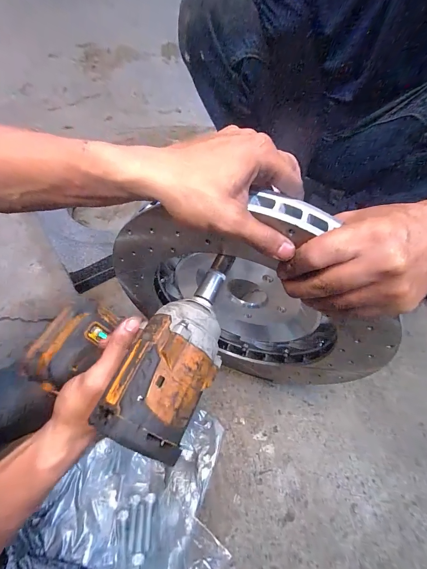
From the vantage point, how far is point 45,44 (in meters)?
1.433

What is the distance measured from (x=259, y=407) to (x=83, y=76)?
1.766 meters

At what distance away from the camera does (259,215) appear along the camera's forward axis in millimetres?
218

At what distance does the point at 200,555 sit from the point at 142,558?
8.8 cm

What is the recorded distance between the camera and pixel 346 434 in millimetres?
462

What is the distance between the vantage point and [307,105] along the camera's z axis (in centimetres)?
56.1

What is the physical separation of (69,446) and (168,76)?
1.838m

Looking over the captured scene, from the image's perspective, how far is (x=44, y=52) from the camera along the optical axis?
4.714 ft

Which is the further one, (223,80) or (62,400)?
(223,80)

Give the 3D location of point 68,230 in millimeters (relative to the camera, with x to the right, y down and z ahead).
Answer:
(-338, -125, 623)

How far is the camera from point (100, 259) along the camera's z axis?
0.567 m

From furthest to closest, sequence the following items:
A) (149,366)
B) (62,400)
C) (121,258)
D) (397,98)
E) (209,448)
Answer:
1. (397,98)
2. (209,448)
3. (121,258)
4. (62,400)
5. (149,366)

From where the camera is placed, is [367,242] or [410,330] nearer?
[367,242]

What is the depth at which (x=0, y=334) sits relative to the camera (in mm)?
545

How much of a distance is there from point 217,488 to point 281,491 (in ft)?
0.329

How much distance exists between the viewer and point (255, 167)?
198 mm

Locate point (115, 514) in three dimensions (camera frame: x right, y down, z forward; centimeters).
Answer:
(-13.5, 31.9, 37.0)

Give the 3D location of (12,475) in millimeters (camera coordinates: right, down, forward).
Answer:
(-162, 153, 214)

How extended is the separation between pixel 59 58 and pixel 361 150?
1.650m

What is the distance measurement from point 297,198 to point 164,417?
0.662 ft

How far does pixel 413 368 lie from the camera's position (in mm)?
522

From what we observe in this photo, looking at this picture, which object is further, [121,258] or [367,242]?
[121,258]

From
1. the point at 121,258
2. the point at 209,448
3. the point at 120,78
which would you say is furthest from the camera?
the point at 120,78
